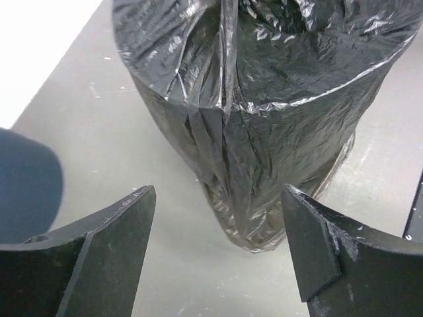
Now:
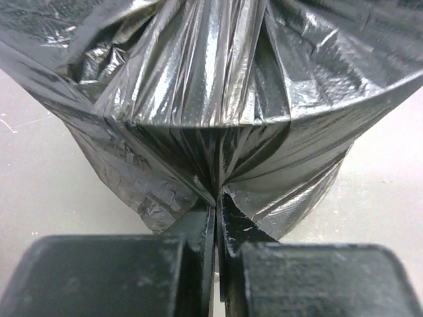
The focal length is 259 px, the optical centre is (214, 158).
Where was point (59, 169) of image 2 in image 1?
[122, 129]
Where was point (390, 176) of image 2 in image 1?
[377, 195]
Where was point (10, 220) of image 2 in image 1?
[83, 157]
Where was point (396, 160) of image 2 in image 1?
[387, 183]
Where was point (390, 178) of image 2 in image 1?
[376, 196]
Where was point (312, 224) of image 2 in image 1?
hidden
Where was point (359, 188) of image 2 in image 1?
[346, 198]
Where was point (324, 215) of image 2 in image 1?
hidden
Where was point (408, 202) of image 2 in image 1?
[386, 219]
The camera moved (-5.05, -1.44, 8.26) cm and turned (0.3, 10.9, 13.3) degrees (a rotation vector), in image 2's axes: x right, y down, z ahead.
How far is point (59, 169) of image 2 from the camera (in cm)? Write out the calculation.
In image 1: (122, 129)
Lens distortion: small
Without the rotation = (122, 129) rotated by (-0.3, -10.9, -13.3) degrees = (58, 158)
Disparity in y = 158 - 169 = -11 px
Pixels from centre = 158 - 158 = 0 px
Depth = (focal length × move down - pixels from centre × move ahead) / disparity = (259 × (-1.44) - 0 × 8.26) / (-11) = (-372.96 - 0) / (-11) = -372.96 / (-11) = 33.9 cm
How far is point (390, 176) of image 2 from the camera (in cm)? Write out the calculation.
In image 1: (377, 195)
Lens distortion: small
Without the rotation = (377, 195) rotated by (-0.3, -10.9, -13.3) degrees = (319, 163)
Disparity in x = 319 - 390 = -71 px
Pixels from centre = 319 - 214 = 105 px
Depth = (focal length × move right - pixels from centre × move ahead) / disparity = (259 × (-5.05) - 105 × 8.26) / (-71) = (-1307.95 - 867.3) / (-71) = -2175.25 / (-71) = 30.6 cm
